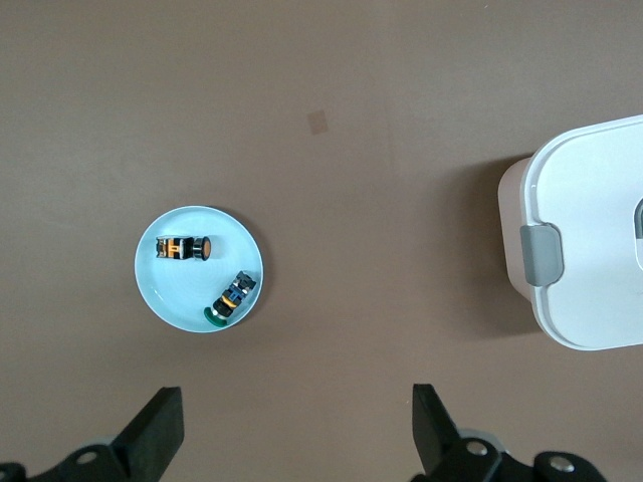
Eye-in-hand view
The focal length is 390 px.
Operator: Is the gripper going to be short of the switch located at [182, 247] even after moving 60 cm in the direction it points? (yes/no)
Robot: no
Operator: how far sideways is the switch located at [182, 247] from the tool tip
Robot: left 18.2 cm
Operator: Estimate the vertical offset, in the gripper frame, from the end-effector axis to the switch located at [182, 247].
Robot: up 2.8 cm
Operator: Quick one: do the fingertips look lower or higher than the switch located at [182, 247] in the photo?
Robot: lower
